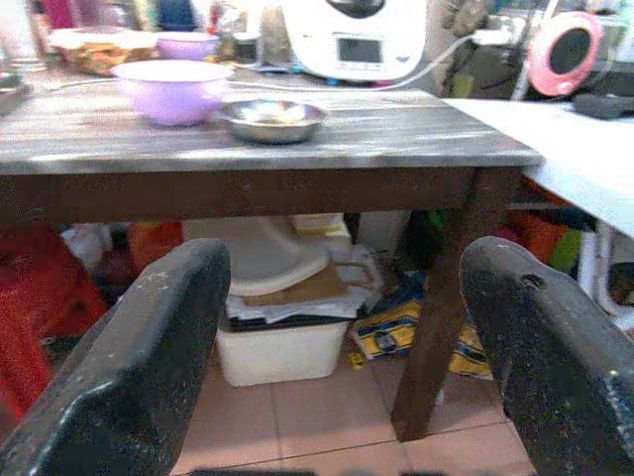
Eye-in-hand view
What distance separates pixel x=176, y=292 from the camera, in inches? 2.7 inches.
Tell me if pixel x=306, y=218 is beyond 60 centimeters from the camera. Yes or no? Yes.
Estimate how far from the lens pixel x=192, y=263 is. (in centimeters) 7.9 centimeters.
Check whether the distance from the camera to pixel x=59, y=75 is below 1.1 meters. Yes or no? Yes.
